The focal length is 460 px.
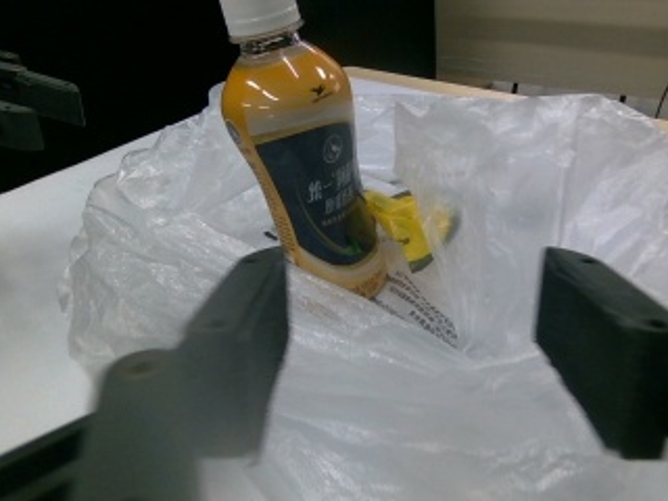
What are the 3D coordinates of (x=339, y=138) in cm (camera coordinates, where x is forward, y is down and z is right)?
(20.2, -5.0, 0.3)

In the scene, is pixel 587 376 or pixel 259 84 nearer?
pixel 587 376

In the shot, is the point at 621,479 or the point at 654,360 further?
the point at 621,479

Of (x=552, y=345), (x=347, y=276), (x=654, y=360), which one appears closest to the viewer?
(x=654, y=360)

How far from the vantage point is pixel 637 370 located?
6.4 cm

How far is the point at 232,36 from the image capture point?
18.6cm

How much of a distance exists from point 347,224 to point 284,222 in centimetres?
3.1

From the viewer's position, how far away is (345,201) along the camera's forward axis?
0.725 feet

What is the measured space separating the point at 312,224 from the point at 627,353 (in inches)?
6.61

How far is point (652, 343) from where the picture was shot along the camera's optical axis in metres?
0.06

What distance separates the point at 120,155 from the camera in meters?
0.56

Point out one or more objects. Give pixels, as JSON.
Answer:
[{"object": "bag", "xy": [560, 176]}]

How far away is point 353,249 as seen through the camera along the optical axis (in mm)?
235

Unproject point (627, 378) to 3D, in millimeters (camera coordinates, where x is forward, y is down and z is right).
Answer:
(65, 20, 45)

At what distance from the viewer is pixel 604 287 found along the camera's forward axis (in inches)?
2.93

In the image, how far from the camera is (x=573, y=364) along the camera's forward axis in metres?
0.08

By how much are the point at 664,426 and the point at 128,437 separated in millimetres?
76

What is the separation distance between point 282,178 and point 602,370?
160 millimetres
